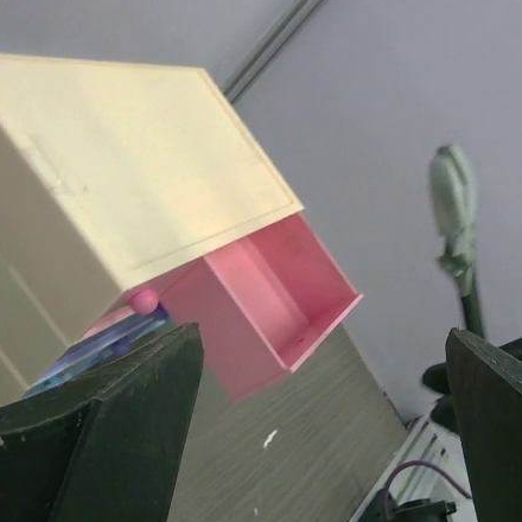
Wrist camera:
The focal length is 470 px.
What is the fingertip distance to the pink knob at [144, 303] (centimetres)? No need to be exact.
21
